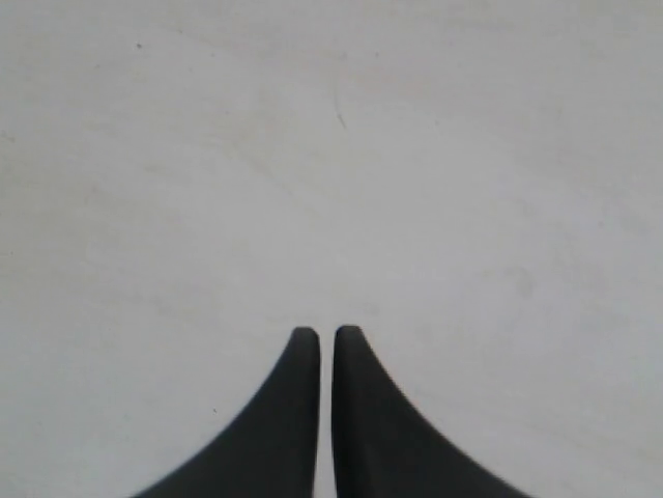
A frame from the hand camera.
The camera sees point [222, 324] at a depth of 25.8 centimetres.
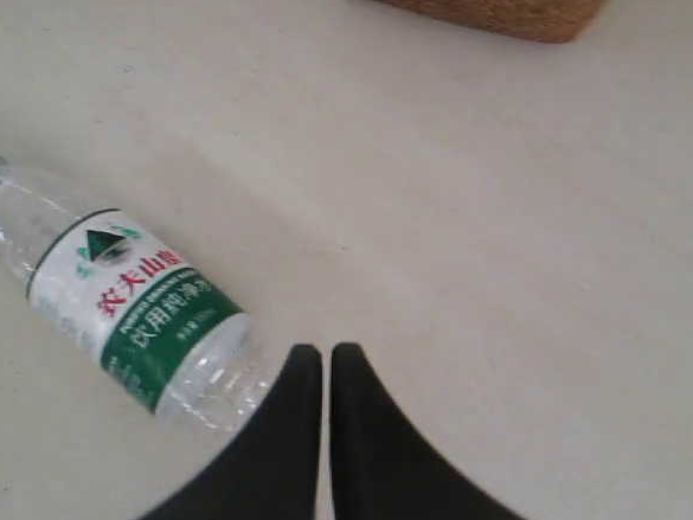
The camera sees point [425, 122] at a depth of 35.1 centimetres.
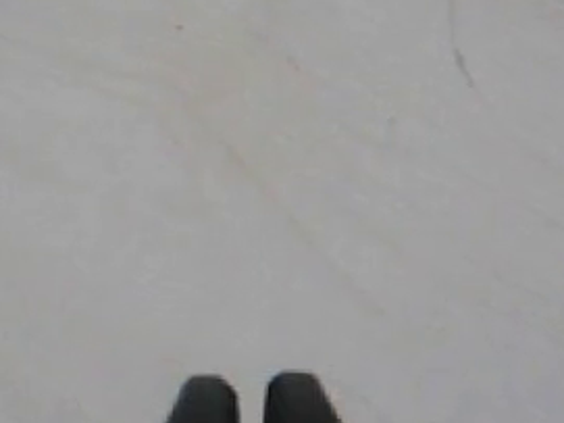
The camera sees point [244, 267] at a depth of 19.2 centimetres.
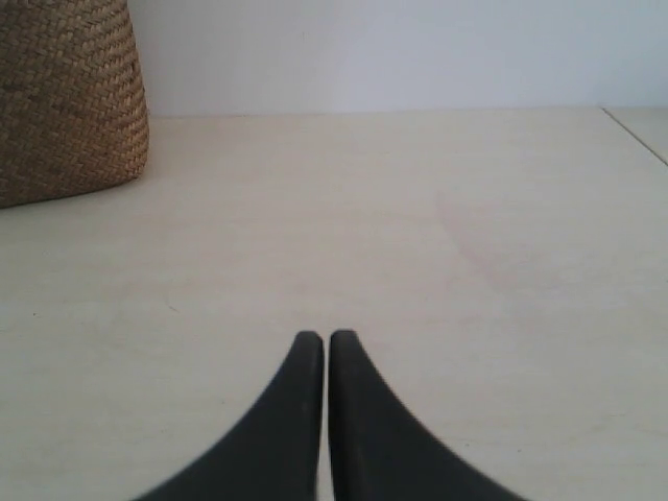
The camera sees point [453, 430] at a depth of 29.5 centimetres.
